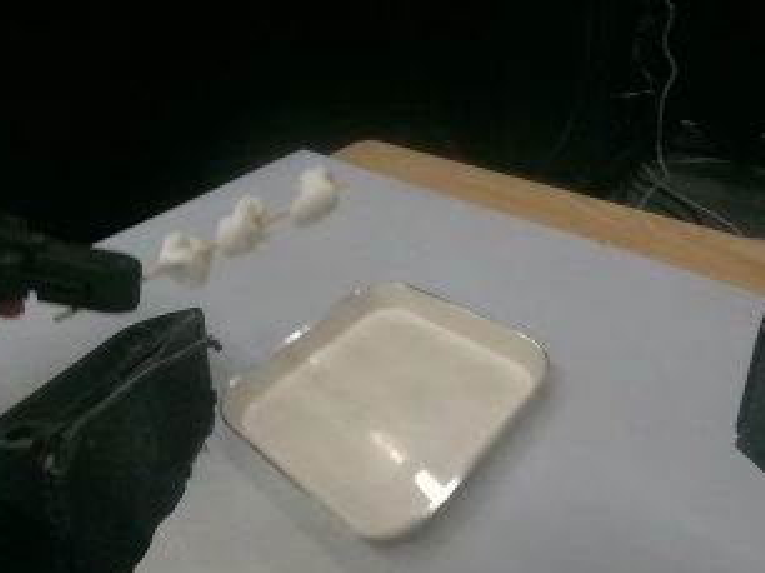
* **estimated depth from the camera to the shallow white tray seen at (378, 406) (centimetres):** 31.4
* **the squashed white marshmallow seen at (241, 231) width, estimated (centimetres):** 1.8
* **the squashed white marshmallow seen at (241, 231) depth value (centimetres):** 22.7
